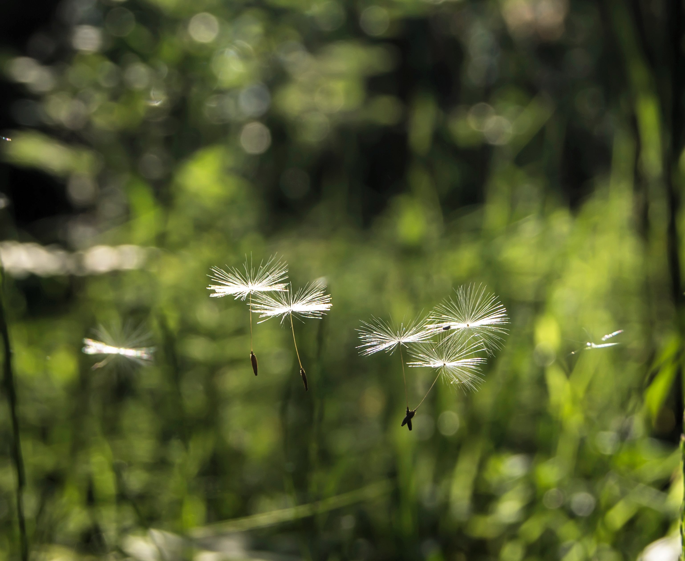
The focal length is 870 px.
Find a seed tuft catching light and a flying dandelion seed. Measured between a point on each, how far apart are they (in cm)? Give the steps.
Seed tuft catching light: pixel (471, 317), depth ≈ 12.3 cm
Flying dandelion seed: pixel (250, 286), depth ≈ 11.7 cm
Difference across the image ≈ 3.1 cm
Depth difference = 12.3 − 11.7 = 0.6 cm
Total distance = √(difference across the image² + depth difference²) = √(3.1² + 0.6²) = 3.2 cm
